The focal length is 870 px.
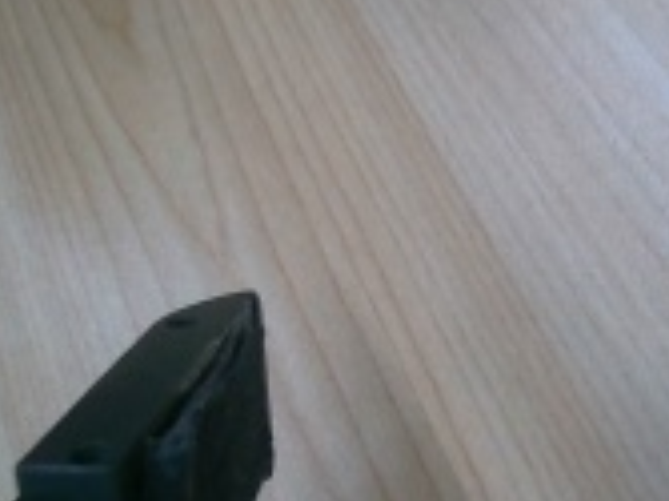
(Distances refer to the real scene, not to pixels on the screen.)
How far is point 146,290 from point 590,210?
0.225 feet

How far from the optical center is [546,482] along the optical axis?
112mm

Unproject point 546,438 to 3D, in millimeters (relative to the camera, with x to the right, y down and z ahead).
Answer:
(29, 25, 114)

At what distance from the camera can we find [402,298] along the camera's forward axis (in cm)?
12.9

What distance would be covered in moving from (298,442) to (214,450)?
0.150ft

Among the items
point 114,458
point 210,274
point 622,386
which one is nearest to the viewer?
point 114,458

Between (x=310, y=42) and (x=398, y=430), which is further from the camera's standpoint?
(x=310, y=42)

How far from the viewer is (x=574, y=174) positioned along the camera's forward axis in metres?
0.131

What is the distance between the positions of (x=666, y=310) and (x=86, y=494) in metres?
0.084

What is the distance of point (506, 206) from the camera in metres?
0.131

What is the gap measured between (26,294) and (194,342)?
6.8 centimetres

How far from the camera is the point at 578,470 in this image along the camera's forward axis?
0.111 metres

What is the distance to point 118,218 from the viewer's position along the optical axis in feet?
0.480

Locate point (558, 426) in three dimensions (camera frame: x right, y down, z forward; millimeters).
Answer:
(31, 24, 115)

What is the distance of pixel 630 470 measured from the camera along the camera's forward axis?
110 mm

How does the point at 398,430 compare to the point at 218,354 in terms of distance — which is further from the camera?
the point at 398,430

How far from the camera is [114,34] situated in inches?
6.49

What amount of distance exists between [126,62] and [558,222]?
0.267 feet

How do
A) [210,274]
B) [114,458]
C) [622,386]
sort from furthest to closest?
[210,274] > [622,386] > [114,458]

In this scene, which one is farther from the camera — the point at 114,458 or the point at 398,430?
the point at 398,430

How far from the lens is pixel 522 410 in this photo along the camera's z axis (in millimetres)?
117

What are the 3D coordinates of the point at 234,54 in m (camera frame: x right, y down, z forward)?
(-0.016, -0.034, 0.156)
